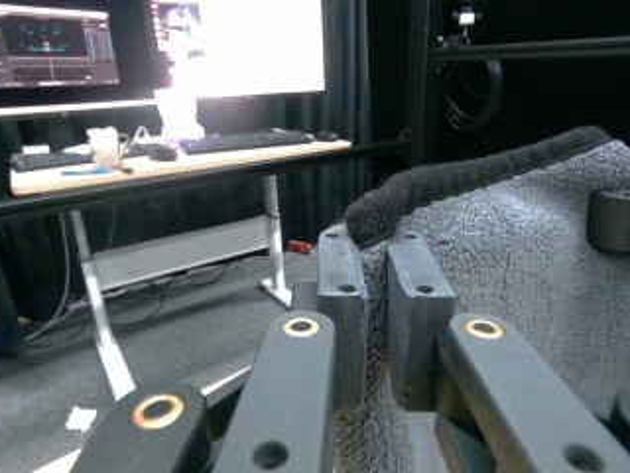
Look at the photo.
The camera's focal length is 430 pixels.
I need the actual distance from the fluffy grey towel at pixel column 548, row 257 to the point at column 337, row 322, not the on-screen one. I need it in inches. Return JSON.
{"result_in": 4.2}
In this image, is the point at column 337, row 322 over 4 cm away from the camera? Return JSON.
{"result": true}
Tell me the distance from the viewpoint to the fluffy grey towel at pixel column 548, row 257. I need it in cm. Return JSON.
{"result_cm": 15.0}
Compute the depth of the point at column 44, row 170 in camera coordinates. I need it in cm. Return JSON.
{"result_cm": 115.7}
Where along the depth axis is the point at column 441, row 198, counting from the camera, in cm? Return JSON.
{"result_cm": 12.5}
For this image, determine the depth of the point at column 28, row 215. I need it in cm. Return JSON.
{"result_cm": 90.2}
